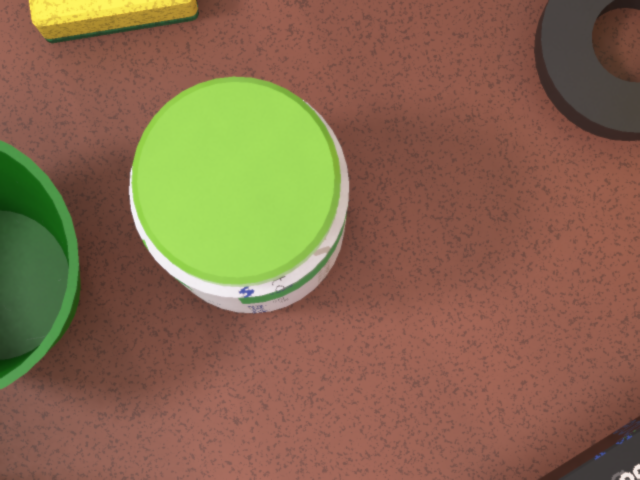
Relative to the camera, point [261, 68] is deeper than the jar near [241, 193] by 0.119 m.
Between point [423, 13] and point [201, 205], the one closer to the camera is point [201, 205].
Point [140, 117] sits deeper in the scene than point [321, 196], by 0.117 m.
Point [1, 230] sits 0.577 m from the camera.
From where the picture was taken, point [451, 78] is about 0.587 m away.
Straight-line distance, the jar near [241, 193] to point [201, 205]: 0.012 m.
The distance separating point [140, 117] and point [451, 78] is roughly 0.116 m.
